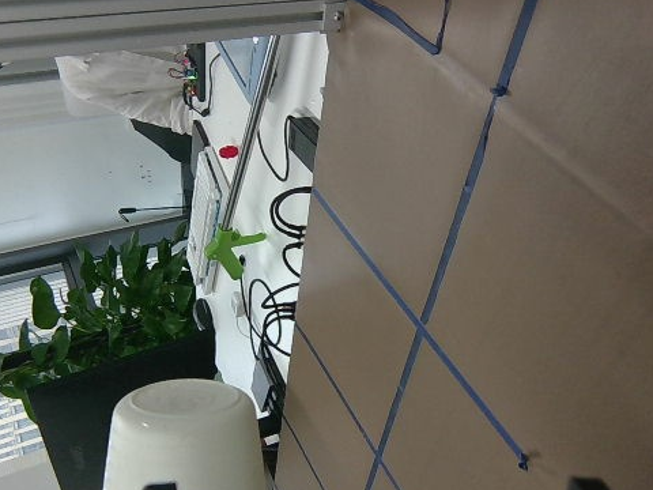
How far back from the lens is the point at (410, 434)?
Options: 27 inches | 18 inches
27 inches
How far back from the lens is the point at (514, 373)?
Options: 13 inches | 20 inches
20 inches
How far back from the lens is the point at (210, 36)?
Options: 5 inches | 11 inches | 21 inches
21 inches
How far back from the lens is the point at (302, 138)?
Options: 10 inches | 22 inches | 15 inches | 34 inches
34 inches
